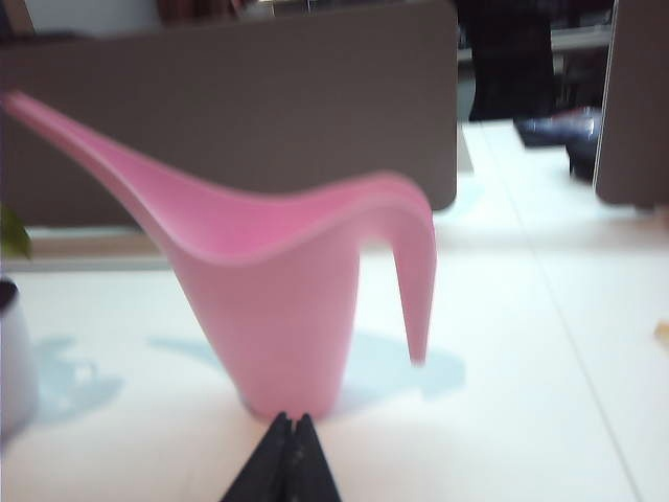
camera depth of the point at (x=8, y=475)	41 cm
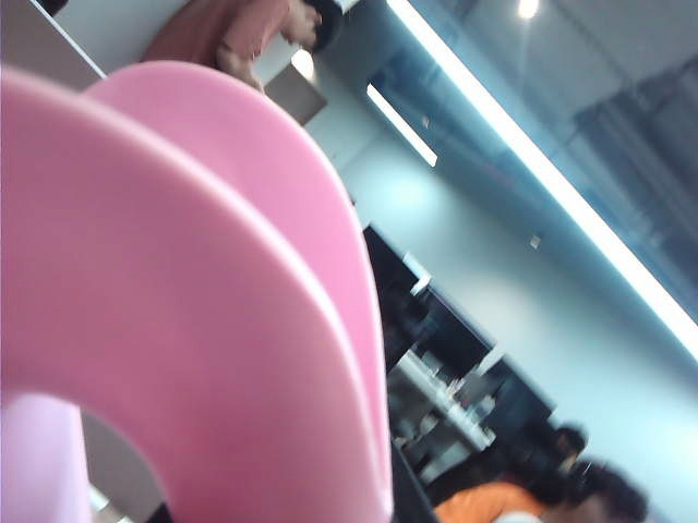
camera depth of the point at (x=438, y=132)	510 cm
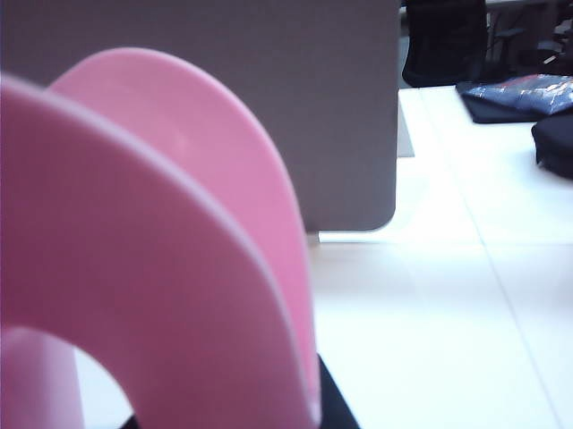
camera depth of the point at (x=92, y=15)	38 cm
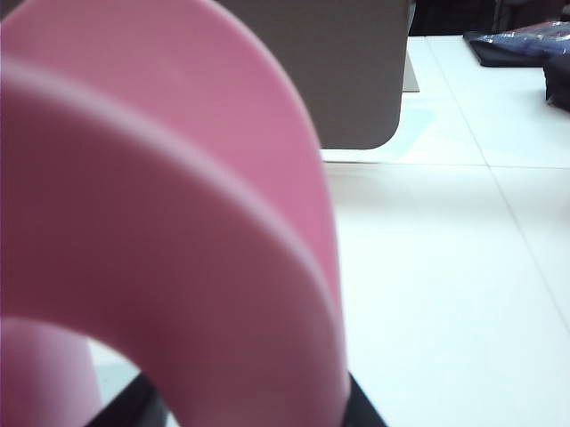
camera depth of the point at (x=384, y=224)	37 cm
